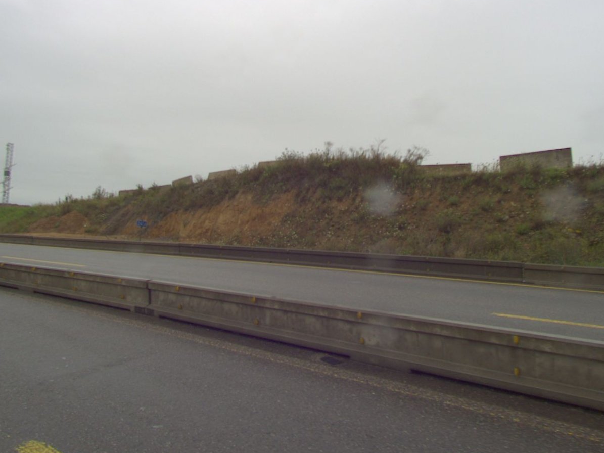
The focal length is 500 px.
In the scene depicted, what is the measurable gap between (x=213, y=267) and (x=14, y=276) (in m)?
5.53

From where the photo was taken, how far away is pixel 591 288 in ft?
34.0

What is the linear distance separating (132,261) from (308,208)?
9.10 meters

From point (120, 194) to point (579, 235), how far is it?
134ft

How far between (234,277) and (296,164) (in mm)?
14216

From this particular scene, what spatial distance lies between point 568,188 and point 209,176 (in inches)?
1013

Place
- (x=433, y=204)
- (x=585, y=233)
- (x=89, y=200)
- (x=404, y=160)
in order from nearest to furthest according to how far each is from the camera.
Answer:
1. (x=585, y=233)
2. (x=433, y=204)
3. (x=404, y=160)
4. (x=89, y=200)

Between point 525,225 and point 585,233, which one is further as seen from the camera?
point 525,225

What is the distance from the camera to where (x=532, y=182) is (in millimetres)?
18470

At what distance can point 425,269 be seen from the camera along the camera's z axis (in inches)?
497

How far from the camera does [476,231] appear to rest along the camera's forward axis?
1708cm

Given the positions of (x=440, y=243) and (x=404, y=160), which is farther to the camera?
(x=404, y=160)

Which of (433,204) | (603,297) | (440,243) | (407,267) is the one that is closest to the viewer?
(603,297)

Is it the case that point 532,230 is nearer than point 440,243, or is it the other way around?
point 532,230

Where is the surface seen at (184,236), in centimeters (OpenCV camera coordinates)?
(-701, 57, 2971)

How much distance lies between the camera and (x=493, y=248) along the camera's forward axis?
653 inches

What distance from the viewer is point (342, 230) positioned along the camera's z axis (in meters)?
20.9

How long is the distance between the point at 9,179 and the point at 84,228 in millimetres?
42197

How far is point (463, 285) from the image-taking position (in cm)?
1070

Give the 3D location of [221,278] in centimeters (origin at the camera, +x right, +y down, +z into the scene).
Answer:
(-193, 120, 1200)

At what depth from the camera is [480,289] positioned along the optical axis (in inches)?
395

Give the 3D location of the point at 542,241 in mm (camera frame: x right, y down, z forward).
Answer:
(7568, 439, 16211)

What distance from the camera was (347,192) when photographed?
22631 millimetres
